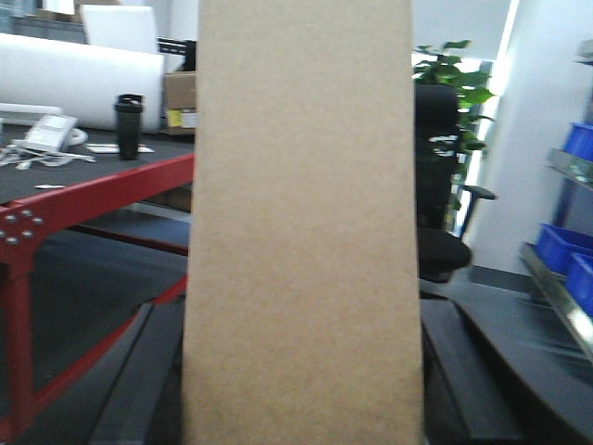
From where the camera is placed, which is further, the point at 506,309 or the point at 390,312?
the point at 506,309

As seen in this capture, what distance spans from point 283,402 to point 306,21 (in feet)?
0.252

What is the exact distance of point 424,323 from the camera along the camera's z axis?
0.093 metres

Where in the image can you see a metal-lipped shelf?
(556, 297)

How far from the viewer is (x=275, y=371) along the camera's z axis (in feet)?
0.289

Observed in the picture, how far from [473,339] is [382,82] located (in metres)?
0.055

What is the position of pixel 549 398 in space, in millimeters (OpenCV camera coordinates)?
(38, 29, 69)

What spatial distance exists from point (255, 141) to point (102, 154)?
169.2 centimetres

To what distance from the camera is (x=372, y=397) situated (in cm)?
8.8

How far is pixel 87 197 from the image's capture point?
49.29 inches

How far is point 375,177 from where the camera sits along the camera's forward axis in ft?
0.306

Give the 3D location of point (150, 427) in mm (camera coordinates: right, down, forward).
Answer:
(-23, 34, 71)

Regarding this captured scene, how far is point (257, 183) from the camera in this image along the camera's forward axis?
93mm

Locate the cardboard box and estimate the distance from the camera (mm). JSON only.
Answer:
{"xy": [301, 185], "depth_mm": 93}

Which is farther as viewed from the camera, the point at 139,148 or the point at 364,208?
the point at 139,148

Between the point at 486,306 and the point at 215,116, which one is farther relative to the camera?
the point at 486,306

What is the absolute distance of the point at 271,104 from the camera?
0.095 m

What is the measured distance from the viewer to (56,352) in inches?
69.09

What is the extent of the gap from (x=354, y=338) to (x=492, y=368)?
0.99 inches
